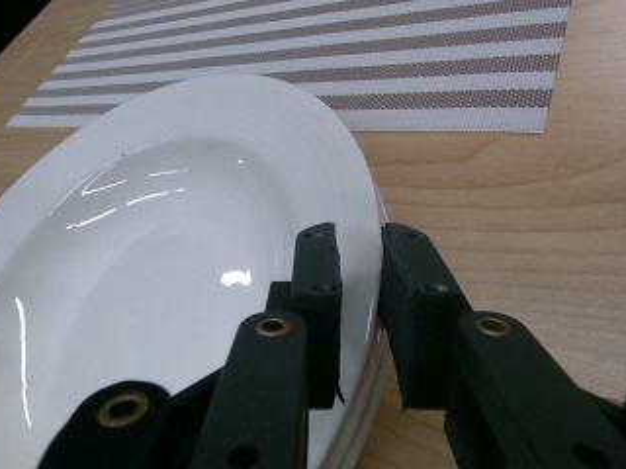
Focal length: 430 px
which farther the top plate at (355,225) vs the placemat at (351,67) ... placemat
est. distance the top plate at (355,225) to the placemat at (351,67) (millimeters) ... 174
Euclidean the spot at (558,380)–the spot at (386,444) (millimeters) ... 95
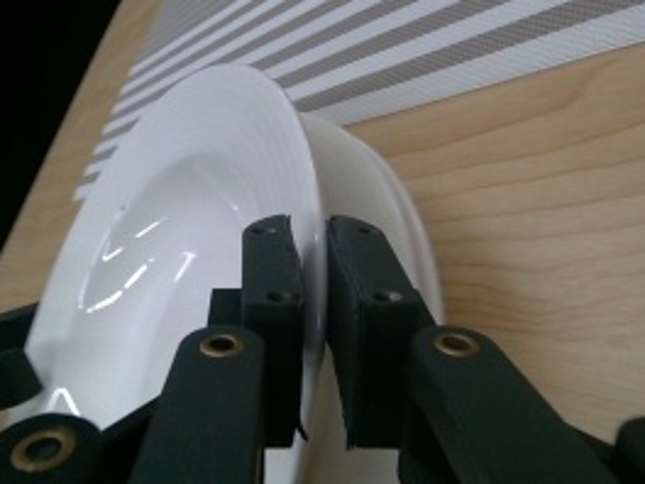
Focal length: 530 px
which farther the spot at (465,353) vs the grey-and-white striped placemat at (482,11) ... grey-and-white striped placemat at (482,11)
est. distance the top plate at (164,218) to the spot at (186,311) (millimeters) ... 38
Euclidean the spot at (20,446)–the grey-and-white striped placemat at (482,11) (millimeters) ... 217
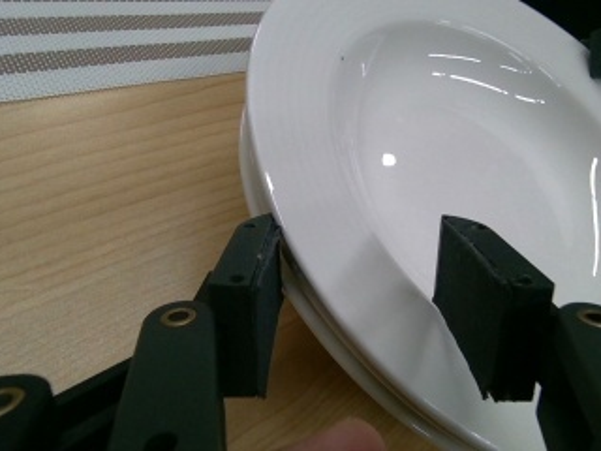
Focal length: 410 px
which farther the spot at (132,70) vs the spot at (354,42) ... spot at (132,70)
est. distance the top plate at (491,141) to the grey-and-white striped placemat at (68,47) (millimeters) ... 198
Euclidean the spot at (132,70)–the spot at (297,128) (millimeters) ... 116
